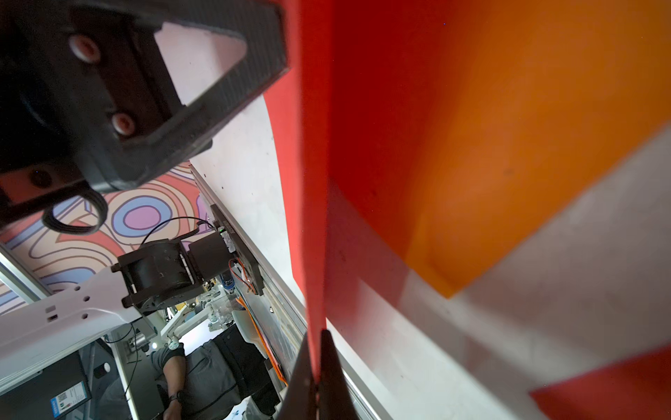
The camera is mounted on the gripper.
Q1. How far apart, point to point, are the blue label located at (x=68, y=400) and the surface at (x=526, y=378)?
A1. ~101.1 centimetres

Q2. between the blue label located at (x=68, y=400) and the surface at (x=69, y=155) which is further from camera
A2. the blue label located at (x=68, y=400)

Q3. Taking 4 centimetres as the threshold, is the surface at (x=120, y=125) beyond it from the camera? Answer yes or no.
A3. yes

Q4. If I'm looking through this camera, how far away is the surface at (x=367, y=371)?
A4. ~14.9 centimetres

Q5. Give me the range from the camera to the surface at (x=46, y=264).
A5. ~50.0 centimetres

